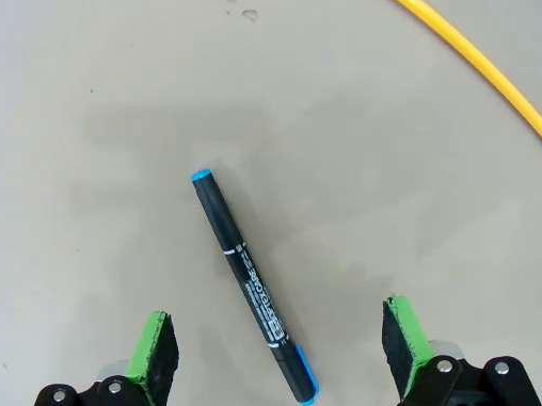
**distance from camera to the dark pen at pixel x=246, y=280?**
Around 6.5 in

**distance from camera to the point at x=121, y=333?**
Around 7.1 in

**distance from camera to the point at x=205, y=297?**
Around 7.0 in

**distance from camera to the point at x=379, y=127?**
Around 6.3 in

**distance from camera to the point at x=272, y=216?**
Around 6.6 in

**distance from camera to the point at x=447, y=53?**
Around 6.0 in

